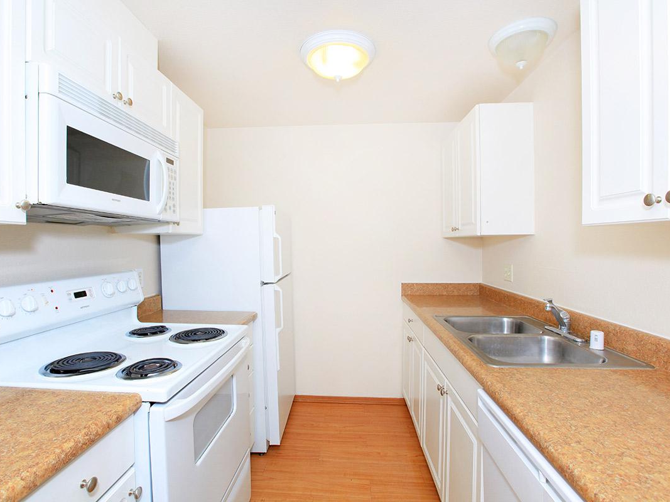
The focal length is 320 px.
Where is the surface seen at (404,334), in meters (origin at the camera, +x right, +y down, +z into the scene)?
(0.57, 0.68, 2.65)

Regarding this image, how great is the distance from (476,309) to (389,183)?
124 cm

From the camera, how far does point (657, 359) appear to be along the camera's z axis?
3.72 ft

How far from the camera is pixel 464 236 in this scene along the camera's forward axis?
245cm

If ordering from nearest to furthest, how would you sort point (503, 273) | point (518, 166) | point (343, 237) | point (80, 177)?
point (80, 177), point (518, 166), point (503, 273), point (343, 237)

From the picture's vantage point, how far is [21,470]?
597 mm

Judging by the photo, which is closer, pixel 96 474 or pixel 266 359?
pixel 96 474

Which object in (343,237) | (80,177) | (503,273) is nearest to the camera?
(80,177)

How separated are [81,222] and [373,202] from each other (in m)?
2.02

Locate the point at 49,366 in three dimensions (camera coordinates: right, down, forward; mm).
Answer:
(-971, 394, 1081)

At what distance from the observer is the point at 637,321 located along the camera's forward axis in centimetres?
125

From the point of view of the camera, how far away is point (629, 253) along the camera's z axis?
130cm

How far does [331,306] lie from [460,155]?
155 cm

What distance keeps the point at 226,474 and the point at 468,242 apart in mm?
2358

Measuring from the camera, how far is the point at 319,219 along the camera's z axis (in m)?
2.80

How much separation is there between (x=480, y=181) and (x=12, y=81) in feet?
6.83

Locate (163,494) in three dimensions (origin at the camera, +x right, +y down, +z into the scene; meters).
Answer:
(-0.51, 0.72, 0.95)

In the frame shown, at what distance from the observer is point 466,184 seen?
216cm

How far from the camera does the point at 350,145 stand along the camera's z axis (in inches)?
110

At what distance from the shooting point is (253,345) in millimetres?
2069

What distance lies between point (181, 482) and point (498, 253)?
234cm

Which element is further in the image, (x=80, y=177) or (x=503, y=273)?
(x=503, y=273)

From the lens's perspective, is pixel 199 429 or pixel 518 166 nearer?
pixel 199 429
